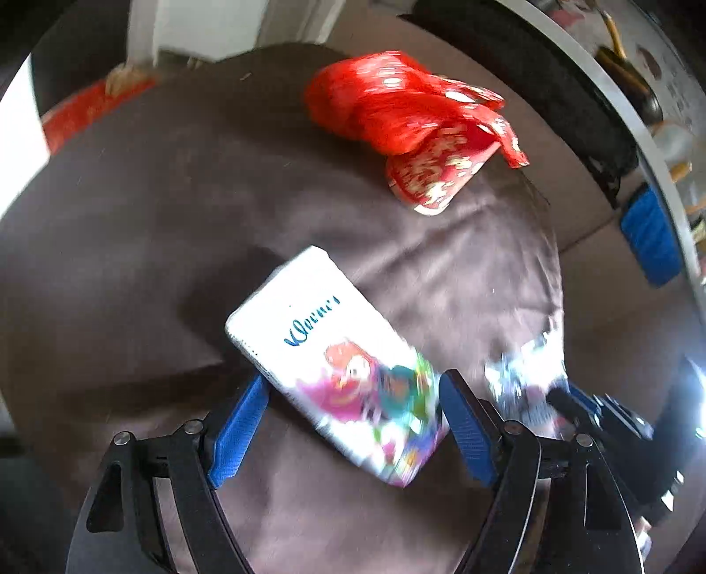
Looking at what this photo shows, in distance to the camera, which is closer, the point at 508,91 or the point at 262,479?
the point at 262,479

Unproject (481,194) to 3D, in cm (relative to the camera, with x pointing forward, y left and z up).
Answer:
(27.8, -15.0, 12.3)

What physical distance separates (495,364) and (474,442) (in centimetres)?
13.4

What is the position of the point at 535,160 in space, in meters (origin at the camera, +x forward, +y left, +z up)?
(0.528, -0.478, 0.366)

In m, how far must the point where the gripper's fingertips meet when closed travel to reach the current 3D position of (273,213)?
0.108

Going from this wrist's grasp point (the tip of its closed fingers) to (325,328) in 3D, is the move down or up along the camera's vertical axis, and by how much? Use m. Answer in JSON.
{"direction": "up", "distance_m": 0.022}

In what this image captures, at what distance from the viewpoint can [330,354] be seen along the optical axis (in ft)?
0.379

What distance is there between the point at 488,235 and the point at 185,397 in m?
0.285

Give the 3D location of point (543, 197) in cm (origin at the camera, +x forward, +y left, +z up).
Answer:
(39.4, -35.6, 19.1)

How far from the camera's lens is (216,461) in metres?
0.062

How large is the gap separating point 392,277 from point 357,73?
0.466ft

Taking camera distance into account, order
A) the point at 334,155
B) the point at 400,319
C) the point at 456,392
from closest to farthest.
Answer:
the point at 456,392
the point at 400,319
the point at 334,155

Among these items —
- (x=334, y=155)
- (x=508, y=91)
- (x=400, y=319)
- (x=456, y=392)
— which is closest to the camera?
(x=456, y=392)

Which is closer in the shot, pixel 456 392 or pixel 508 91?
pixel 456 392

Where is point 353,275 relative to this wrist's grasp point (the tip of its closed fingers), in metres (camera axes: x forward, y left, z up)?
(0.038, 0.000, 0.050)

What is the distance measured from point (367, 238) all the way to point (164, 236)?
0.438 ft

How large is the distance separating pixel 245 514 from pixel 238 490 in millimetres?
15

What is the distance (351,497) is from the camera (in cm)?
12.0

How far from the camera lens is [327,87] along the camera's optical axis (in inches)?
5.63

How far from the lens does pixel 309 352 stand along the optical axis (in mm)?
112

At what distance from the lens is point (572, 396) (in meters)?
0.155

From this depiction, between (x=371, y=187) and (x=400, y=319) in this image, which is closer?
(x=400, y=319)

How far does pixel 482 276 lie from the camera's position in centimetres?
22.1

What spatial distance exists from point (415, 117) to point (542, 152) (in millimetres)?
637

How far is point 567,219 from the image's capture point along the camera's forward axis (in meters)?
0.582

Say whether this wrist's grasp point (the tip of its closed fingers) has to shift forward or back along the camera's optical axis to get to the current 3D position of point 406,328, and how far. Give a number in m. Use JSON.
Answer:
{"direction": "forward", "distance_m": 0.039}

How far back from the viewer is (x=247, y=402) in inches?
3.57
